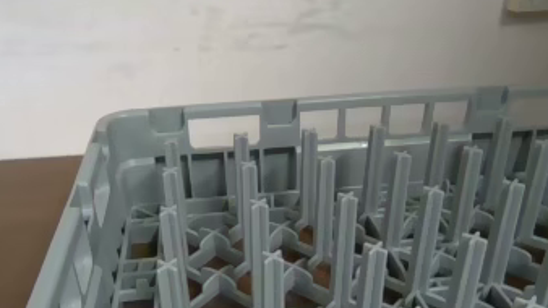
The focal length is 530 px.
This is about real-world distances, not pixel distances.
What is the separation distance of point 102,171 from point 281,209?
0.16 metres

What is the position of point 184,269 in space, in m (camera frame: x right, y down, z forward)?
(-0.059, 0.076, 0.339)

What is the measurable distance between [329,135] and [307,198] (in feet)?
0.23

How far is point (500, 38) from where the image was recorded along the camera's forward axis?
2.053 feet

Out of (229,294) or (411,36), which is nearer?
(229,294)

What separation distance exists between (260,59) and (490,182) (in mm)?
275

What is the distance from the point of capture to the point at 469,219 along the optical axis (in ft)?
1.35

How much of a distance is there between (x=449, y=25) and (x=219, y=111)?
306mm

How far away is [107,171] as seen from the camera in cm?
38.6

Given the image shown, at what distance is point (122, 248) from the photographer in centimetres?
40.2

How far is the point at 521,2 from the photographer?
0.61 m

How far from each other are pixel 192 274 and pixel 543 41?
0.50 m

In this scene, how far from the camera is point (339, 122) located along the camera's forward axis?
1.549ft

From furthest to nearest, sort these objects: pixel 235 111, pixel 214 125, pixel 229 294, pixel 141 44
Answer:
pixel 141 44 → pixel 214 125 → pixel 235 111 → pixel 229 294

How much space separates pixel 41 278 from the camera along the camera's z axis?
0.23 m

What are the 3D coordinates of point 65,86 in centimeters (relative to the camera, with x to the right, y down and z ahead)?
(-23.2, -7.4, 58.1)

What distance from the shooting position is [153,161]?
1.481 ft

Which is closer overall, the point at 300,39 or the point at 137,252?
the point at 137,252

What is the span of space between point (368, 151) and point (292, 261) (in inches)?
4.50

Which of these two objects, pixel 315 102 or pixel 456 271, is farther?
pixel 315 102

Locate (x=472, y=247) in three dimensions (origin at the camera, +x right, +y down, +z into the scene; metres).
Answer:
(0.107, 0.051, 0.286)

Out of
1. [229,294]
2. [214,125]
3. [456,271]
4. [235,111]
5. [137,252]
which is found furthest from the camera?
[214,125]

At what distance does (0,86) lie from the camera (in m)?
0.57
